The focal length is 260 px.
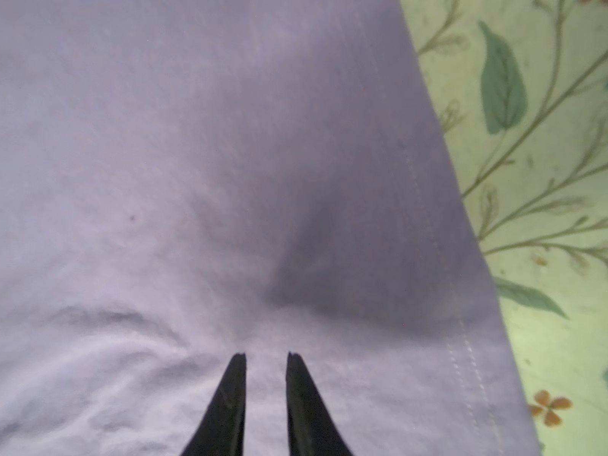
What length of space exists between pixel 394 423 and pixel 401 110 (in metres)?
0.125

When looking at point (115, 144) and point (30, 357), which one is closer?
point (115, 144)

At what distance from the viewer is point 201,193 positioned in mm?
108

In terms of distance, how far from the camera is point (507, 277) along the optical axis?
11.0 centimetres

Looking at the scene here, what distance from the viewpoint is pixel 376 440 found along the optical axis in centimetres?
12.6

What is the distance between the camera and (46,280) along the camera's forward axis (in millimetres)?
117

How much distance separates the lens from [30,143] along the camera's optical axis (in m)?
0.106

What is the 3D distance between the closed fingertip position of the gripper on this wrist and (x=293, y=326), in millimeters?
27

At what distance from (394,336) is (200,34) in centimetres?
14.1

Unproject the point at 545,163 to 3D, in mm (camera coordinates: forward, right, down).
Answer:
(102, 83, -21)

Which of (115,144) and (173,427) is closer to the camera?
(115,144)

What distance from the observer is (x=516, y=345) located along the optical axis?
11.4 centimetres

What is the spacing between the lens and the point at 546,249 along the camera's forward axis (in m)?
0.107

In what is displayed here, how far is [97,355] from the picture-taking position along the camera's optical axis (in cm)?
12.4

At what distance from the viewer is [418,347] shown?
11.7cm

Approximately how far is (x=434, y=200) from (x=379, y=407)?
0.089m

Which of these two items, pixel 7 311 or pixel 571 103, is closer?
pixel 571 103

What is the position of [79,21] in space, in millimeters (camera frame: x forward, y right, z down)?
(96, -97, -84)

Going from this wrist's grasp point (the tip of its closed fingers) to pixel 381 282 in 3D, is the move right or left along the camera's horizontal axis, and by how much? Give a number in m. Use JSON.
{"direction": "right", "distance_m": 0.046}

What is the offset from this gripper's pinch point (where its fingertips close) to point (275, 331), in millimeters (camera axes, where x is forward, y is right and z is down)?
(25, 1, -3)

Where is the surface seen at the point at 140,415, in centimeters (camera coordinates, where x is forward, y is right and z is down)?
(13.0, -8.9, 9.6)

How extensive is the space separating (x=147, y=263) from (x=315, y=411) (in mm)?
94

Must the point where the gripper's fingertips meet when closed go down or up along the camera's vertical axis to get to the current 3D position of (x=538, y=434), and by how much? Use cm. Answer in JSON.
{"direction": "down", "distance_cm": 3.0}

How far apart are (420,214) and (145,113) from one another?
0.121 m

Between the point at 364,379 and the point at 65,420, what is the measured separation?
0.171 metres
